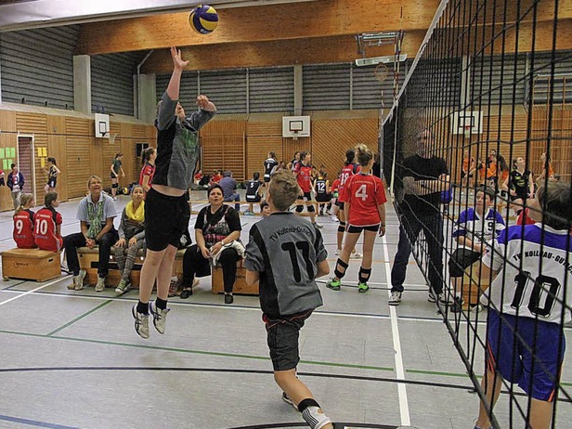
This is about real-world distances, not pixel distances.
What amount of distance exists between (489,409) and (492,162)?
11.1m

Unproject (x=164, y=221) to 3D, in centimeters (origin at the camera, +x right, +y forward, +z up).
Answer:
(-89, 358, -5)

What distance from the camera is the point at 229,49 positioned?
18574mm

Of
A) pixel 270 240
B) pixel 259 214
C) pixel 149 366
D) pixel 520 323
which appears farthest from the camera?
pixel 259 214

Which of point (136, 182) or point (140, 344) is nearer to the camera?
point (140, 344)

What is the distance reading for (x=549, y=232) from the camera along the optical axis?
6.75 ft

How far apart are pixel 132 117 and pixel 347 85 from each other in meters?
9.38

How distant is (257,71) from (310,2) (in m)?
7.75

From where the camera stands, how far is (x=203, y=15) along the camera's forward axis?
4354 millimetres

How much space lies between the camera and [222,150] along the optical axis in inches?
852

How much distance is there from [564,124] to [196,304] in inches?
543

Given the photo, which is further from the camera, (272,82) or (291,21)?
(272,82)

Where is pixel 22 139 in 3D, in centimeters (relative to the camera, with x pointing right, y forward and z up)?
(-773, 1424, 219)

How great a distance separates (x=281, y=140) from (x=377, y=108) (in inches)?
165

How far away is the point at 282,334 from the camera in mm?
2682

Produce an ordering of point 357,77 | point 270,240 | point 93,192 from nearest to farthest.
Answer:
point 270,240 → point 93,192 → point 357,77

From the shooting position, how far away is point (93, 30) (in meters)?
16.5

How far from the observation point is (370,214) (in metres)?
5.24

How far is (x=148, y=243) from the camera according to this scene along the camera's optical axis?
3.61m

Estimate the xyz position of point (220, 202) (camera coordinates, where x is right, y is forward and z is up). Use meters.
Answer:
(-0.73, 5.40, 0.13)

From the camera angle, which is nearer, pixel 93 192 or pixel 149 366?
pixel 149 366

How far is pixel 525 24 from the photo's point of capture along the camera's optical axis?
12.6m

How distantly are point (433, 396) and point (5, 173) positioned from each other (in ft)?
44.2
